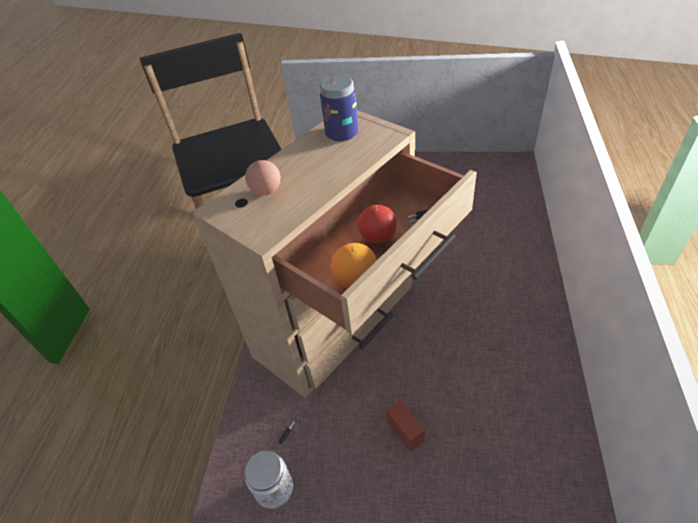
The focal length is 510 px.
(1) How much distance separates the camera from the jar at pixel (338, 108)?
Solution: 87.5 cm
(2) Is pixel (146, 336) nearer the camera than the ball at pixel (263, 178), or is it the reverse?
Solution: the ball at pixel (263, 178)
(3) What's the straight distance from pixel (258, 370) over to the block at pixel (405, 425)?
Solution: 35.6 cm
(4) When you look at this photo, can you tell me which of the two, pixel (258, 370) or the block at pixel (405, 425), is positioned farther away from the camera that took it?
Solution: pixel (258, 370)
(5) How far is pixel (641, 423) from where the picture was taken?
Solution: 77.3 cm
